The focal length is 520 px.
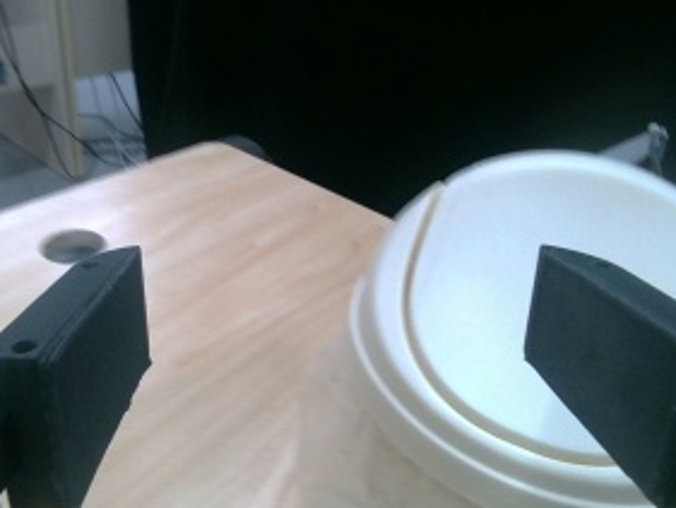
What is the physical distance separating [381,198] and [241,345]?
82.7cm

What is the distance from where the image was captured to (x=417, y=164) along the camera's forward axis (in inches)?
41.67

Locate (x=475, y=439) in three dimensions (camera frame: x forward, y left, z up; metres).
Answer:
(0.153, -0.038, -0.052)

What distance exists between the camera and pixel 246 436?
296mm

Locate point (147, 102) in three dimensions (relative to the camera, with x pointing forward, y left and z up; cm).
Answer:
(142.2, 53.8, 42.9)

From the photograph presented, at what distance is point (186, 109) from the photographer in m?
1.393

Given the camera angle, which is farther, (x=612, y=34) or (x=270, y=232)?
(x=612, y=34)

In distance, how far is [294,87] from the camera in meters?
1.189

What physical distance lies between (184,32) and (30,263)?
3.491 feet

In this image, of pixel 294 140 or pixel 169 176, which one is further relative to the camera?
pixel 294 140

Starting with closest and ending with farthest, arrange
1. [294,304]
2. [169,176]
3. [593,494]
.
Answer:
[593,494] < [294,304] < [169,176]

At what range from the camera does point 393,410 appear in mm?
167

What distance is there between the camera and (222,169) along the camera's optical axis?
55.9 cm

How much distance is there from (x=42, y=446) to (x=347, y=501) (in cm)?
15.7

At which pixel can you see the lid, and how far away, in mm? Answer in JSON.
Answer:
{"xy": [475, 294], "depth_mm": 174}

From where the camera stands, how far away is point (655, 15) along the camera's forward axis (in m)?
0.734

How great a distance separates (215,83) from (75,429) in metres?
1.442

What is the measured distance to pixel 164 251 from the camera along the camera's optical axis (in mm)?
424
